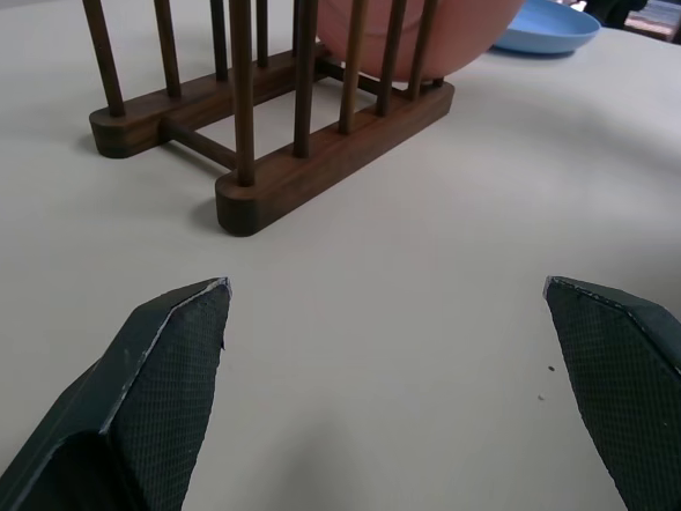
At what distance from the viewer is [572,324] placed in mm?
92

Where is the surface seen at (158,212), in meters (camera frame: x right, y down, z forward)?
(-0.089, -0.021, 0.224)

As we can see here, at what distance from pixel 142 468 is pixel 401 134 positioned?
0.27m

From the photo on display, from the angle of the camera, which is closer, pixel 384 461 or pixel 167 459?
pixel 167 459

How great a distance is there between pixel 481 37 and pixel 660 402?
27.6 cm

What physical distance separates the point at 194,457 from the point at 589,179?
0.996ft

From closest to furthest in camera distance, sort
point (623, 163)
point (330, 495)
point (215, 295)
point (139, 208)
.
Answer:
point (215, 295) < point (330, 495) < point (139, 208) < point (623, 163)

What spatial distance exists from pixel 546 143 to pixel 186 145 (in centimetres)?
25.0

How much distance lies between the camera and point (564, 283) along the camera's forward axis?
95mm

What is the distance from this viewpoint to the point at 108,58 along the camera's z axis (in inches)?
9.27

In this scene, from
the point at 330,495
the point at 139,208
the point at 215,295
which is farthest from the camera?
the point at 139,208

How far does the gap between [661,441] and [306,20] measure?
190mm

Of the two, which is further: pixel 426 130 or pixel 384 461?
pixel 426 130

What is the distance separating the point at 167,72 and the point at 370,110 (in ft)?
0.41

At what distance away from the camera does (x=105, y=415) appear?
57 millimetres

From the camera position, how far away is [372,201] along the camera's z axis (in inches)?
9.97

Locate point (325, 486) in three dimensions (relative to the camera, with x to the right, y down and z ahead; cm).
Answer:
(-0.4, 6.8, 13.3)

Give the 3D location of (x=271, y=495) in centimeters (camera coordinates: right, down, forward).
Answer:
(-2.0, 6.8, 12.9)

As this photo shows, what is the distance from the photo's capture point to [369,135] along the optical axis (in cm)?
26.9

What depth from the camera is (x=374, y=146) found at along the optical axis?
276mm

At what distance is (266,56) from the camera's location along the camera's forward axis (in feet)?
1.06

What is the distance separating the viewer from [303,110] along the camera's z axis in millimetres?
221
